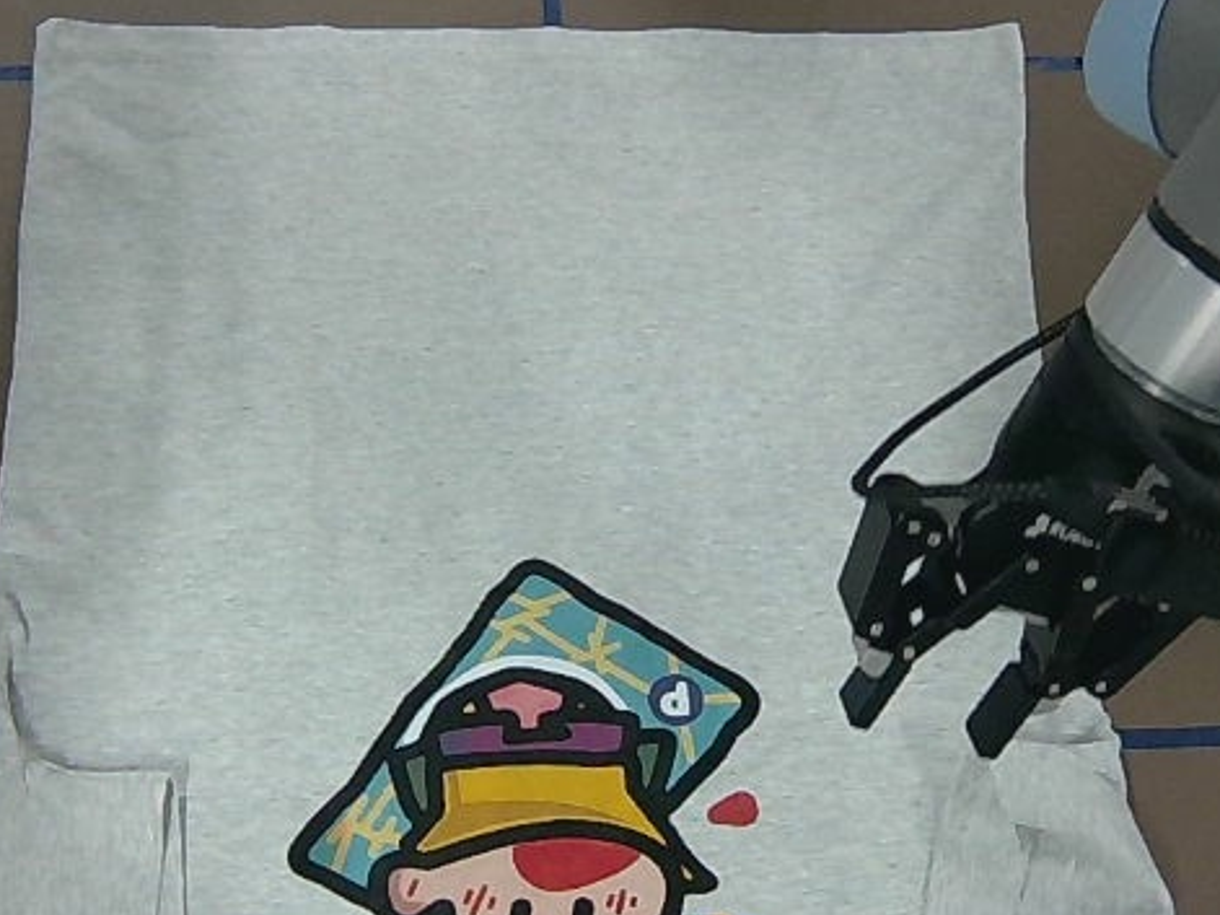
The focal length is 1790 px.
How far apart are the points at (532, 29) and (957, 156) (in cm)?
25.0
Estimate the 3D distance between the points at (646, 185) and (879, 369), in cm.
16.5
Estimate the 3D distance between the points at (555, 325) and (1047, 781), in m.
0.337
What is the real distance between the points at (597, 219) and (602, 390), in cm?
10.4
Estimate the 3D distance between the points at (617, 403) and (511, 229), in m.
0.118
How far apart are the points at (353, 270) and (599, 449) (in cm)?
16.5
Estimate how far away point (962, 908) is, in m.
0.802
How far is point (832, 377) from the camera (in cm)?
92.0
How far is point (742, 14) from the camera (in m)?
1.022
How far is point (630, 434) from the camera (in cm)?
90.4
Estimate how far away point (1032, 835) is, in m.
0.820
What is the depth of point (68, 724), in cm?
82.9
